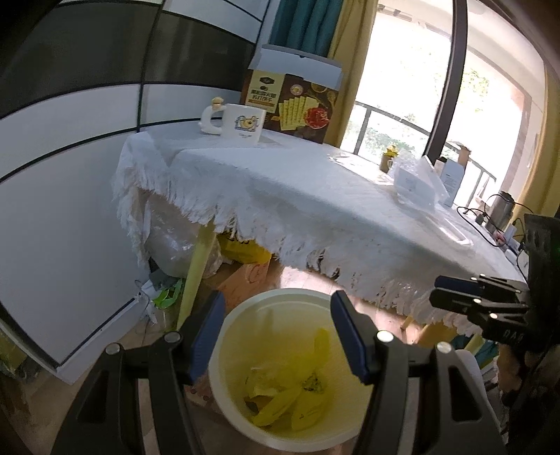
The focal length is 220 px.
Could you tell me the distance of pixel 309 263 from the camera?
0.318 meters

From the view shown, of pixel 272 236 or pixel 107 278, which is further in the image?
pixel 107 278

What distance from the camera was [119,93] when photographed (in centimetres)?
32.3

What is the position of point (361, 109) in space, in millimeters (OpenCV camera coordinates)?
(953, -1449, 1981)

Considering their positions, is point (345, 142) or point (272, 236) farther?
point (345, 142)

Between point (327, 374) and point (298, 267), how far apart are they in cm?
19.3

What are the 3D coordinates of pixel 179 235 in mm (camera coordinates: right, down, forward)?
(-265, -7, 544)

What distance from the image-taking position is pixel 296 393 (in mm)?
291

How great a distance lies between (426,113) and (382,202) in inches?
95.29

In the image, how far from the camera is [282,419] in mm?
277

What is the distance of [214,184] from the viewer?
0.320m

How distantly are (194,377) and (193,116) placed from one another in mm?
790

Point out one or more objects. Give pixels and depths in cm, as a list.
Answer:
- fringed white cloth (280, 196): 28.9 cm
- white mug (241, 122): 41.6 cm
- brown snack box (297, 105): 64.3 cm
- cream plastic bin (224, 371): 20.9 cm
- cardboard box (245, 276): 79.4 cm
- crumpled yellow plastic bag (297, 402): 28.3 cm

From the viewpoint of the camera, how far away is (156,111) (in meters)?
0.482

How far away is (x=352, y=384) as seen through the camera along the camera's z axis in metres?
0.253

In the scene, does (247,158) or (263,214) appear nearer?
(263,214)

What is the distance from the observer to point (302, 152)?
492 millimetres

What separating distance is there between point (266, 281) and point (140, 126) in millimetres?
895
